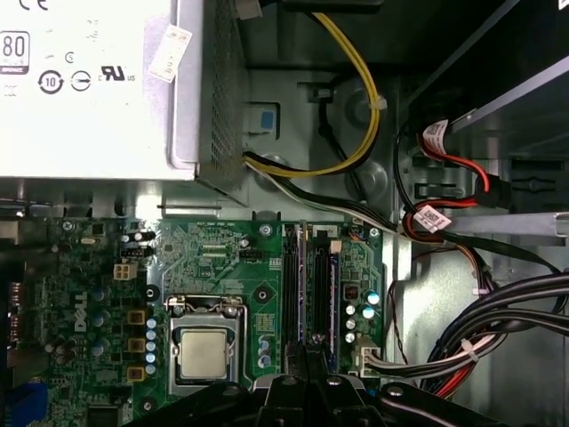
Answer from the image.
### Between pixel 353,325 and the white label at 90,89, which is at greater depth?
Pixel 353,325.

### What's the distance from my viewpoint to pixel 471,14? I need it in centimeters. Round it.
Estimated at 17 cm.

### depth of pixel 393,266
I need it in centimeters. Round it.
Somewhere near 25 cm.

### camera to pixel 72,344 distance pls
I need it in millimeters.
Around 233 mm.

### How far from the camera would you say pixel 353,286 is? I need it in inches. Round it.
Its depth is about 9 in.

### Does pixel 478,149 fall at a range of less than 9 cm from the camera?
no

